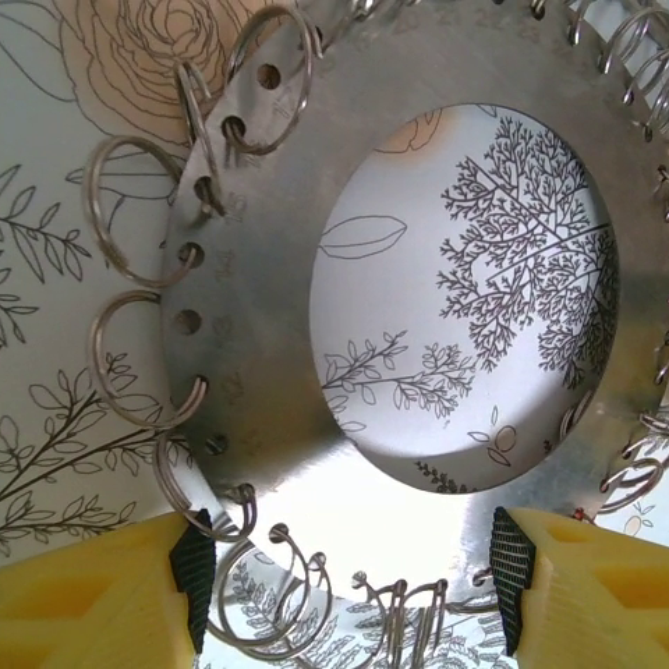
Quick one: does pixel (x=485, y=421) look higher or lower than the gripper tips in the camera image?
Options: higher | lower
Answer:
higher
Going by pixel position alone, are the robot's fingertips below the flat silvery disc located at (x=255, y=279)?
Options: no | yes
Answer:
yes
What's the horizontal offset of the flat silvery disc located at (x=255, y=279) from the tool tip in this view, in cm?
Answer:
left by 1.8 centimetres
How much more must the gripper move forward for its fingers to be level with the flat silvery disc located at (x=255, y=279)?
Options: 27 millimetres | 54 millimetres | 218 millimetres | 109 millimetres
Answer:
27 millimetres
